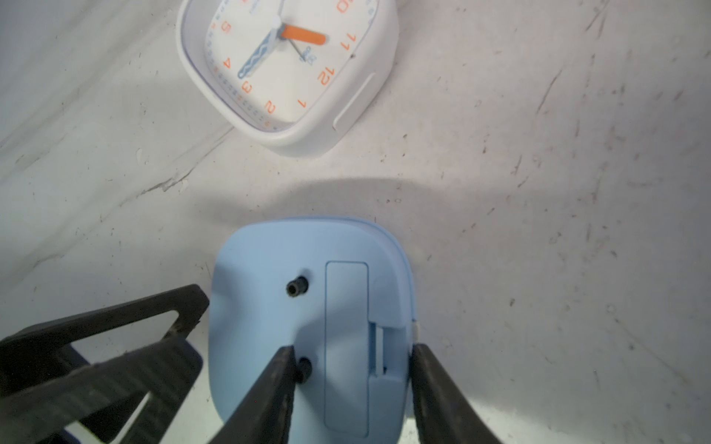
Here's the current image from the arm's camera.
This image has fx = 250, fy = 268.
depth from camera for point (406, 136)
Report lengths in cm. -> approximately 12.8 cm
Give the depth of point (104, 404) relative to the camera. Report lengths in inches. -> approximately 2.7 in
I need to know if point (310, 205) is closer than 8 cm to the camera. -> no
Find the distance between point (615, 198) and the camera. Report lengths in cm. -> approximately 10.1 cm
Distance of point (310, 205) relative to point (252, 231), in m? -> approximately 0.042 m
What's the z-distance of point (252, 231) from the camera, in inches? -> approximately 4.3 in
